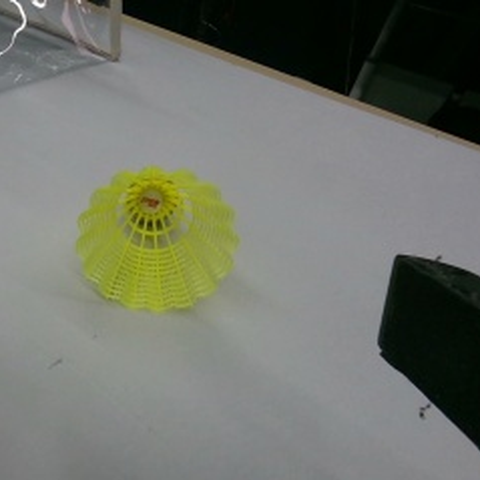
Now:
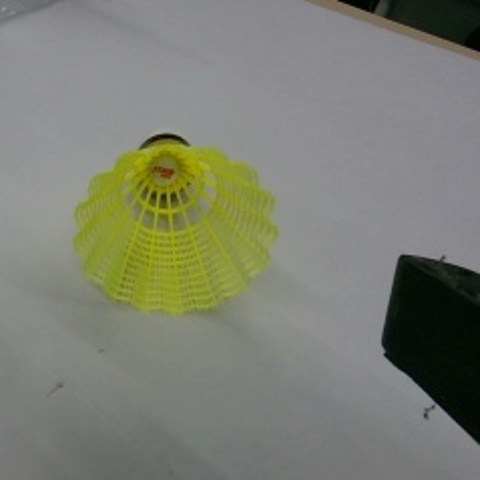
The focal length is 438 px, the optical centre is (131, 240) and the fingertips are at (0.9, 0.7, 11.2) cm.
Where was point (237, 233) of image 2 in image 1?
[209, 246]
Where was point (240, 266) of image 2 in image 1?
[210, 271]
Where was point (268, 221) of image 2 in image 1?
[231, 232]
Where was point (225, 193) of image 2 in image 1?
[199, 215]
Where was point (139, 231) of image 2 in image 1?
[129, 247]
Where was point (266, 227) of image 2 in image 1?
[230, 237]
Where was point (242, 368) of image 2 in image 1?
[212, 354]
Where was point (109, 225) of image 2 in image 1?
[104, 237]
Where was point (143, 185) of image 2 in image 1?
[133, 211]
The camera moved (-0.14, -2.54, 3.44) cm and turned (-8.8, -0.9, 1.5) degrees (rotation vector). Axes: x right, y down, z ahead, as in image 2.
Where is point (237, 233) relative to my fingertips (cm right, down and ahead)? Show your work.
Match in image 1: (209, 246)
Lens distortion: small
Corrected for the turn = (209, 246) rotated by (8.8, 0.9, -1.5) degrees = (216, 176)
Disparity in y = 176 - 233 = -57 px
Pixels from centre = 176 - 240 = -64 px
Depth = (focal length × move down - pixels from centre × move ahead) / disparity = (438 × (-2.54) - (-64) × 3.44) / (-57) = (-1112.52 - (-220.16)) / (-57) = -892.36 / (-57) = 15.7 cm
Right of the camera = (x - centre x) × depth / focal length = (237 - 131) × 15.7 / 438 = 3.8 cm
Down from the camera = (y - centre y) × depth / focal length = (233 - 240) × 15.7 / 438 = -0.3 cm
Offset = (right, down, depth) - fingertips = (3.8, -0.3, 15.7) - (0.9, 0.7, 11.2) = (2.9, -1.0, 4.5) cm
Between the fingers? no
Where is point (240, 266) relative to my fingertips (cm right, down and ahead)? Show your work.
Match in image 1: (210, 271)
Lens distortion: small
Corrected for the turn = (210, 271) rotated by (8.8, 0.9, -1.5) degrees = (217, 201)
Disparity in y = 201 - 266 = -65 px
Pixels from centre = 201 - 240 = -39 px
Depth = (focal length × move down - pixels from centre × move ahead) / disparity = (438 × (-2.54) - (-39) × 3.44) / (-65) = (-1112.52 - (-134.16)) / (-65) = -978.36 / (-65) = 15.1 cm
Right of the camera = (x - centre x) × depth / focal length = (240 - 131) × 15.1 / 438 = 3.8 cm
Down from the camera = (y - centre y) × depth / focal length = (266 - 240) × 15.1 / 438 = 0.9 cm
Offset = (right, down, depth) - fingertips = (3.8, 0.9, 15.1) - (0.9, 0.7, 11.2) = (2.9, 0.2, 3.9) cm
Between the fingers? no
